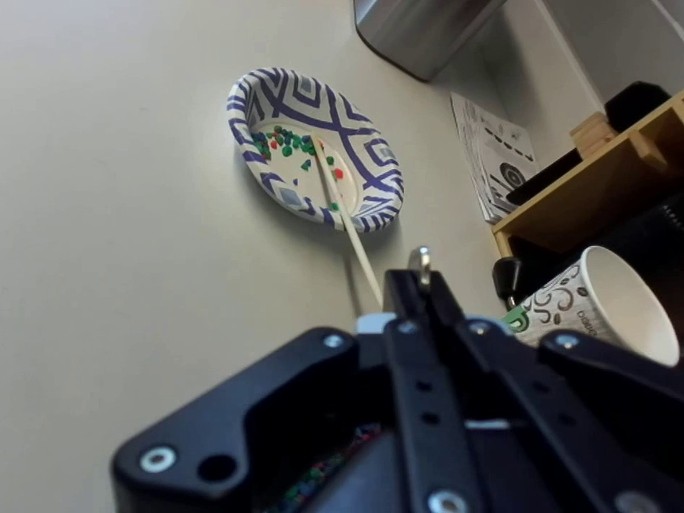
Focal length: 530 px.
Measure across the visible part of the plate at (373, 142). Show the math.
Actual size ≈ 14.5 cm
Edge pixels: (236, 82), (391, 222)
Size in pixels = √((391 − 236)² + (222 − 82)²) = 209 px
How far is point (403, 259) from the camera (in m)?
0.42
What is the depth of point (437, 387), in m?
0.10
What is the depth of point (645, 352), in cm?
33.9
